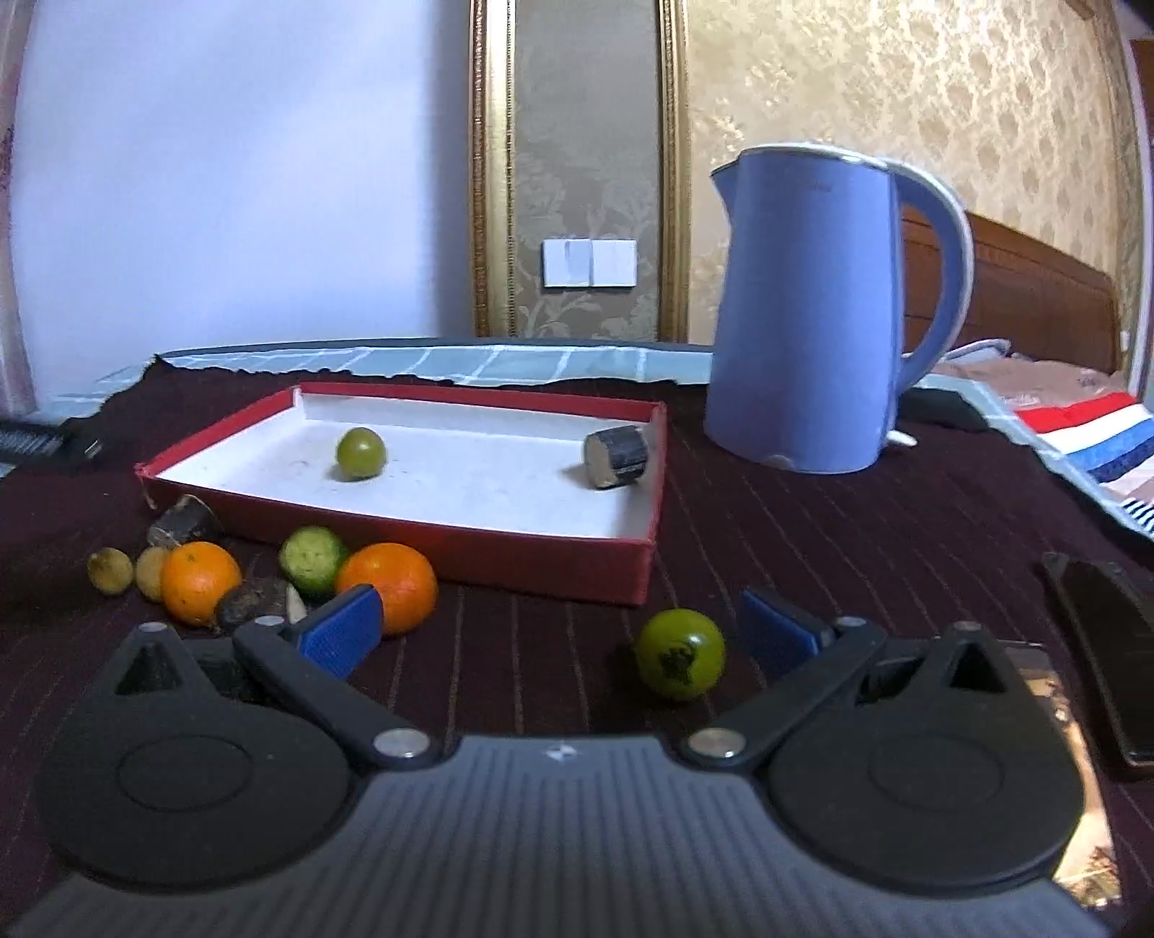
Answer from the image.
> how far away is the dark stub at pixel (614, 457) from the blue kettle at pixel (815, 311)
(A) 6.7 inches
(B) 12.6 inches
A
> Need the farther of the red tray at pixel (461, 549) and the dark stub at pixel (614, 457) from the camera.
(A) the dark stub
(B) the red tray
A
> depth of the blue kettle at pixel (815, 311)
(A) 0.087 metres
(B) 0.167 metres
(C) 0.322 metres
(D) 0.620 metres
C
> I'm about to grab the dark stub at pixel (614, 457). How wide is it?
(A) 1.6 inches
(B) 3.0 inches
A
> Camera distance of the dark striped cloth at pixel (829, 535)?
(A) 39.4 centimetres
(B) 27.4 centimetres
B
